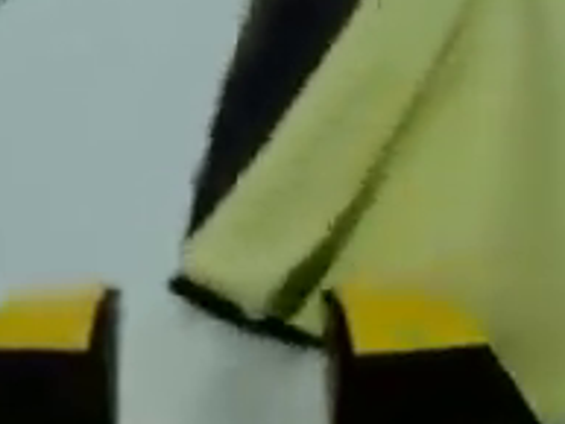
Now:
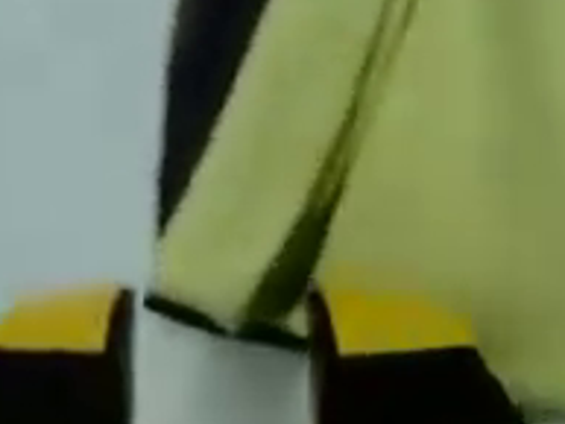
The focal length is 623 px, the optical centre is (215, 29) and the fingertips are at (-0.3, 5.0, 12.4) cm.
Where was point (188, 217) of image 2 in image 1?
[226, 215]
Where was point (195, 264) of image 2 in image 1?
[223, 257]
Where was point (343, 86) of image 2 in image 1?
[383, 129]
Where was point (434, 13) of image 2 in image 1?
[472, 85]
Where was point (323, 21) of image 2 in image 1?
[374, 73]
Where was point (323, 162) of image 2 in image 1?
[359, 185]
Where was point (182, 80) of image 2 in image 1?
[235, 99]
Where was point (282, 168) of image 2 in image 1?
[319, 185]
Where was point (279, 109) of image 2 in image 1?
[323, 138]
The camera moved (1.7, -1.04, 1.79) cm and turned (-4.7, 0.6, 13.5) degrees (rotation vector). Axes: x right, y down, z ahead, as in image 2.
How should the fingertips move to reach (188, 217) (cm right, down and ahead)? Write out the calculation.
Same point in image 1: (226, 215)
Lens distortion: small
Corrected for the turn = (226, 215) rotated by (4.7, -0.6, -13.5) degrees = (256, 154)
Parallax in x = 256 - 188 = 68 px
Pixels from centre = 256 - 215 = 41 px
Depth = (focal length * move right - pixels from centre * move ahead) / parallax = (623 * 1.7 - 41 * 1.79) / 68 = (1059.1 - 73.39) / 68 = 985.71 / 68 = 14.5 cm
Right of the camera = (x - centre x) * depth / focal length = (188 - 215) * 14.5 / 623 = -0.6 cm
Down from the camera = (y - centre y) * depth / focal length = (217 - 29) * 14.5 / 623 = 4.4 cm
Offset = (right, down, depth) - fingertips = (-0.6, 4.4, 14.5) - (-0.3, 5.0, 12.4) = (-0.3, -0.6, 2.1) cm
Between the fingers? no
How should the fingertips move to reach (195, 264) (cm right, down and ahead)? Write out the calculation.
Same point in image 1: (223, 257)
Lens distortion: significant, but it mostly cancels in the depth
Corrected for the turn = (223, 257) rotated by (4.7, -0.6, -13.5) degrees = (262, 194)
Parallax in y = 194 - 264 = -70 px
Pixels from centre = 194 - 29 = 165 px
Depth = (focal length * move down - pixels from centre * move ahead) / parallax = (623 * (-1.04) - 165 * 1.79) / (-70) = (-647.92 - 295.35) / (-70) = -943.27 / (-70) = 13.5 cm
Right of the camera: about -0.5 cm
Down from the camera: about 5.4 cm
Offset = (right, down, depth) - fingertips = (-0.5, 5.4, 13.5) - (-0.3, 5.0, 12.4) = (-0.2, 0.4, 1.1) cm
Between the fingers? maybe
